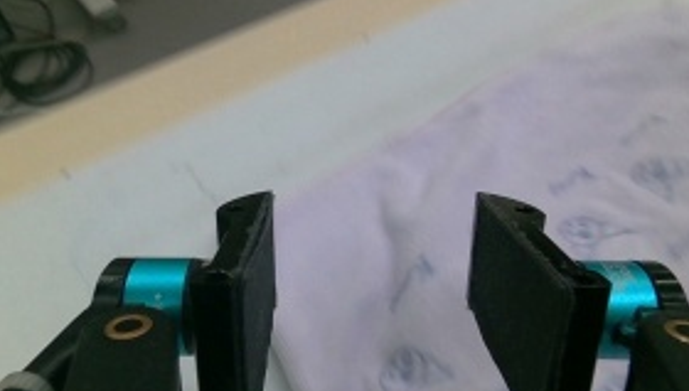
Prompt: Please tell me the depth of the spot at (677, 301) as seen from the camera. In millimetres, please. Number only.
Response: 80

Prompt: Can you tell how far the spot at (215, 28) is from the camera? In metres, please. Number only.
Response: 1.427

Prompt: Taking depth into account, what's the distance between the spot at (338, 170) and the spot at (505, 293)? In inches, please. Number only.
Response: 7.5

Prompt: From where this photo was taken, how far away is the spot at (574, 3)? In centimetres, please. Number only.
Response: 36.8

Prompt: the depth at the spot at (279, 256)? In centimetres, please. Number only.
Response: 25.0

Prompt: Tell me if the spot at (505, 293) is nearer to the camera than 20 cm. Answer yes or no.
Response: Yes

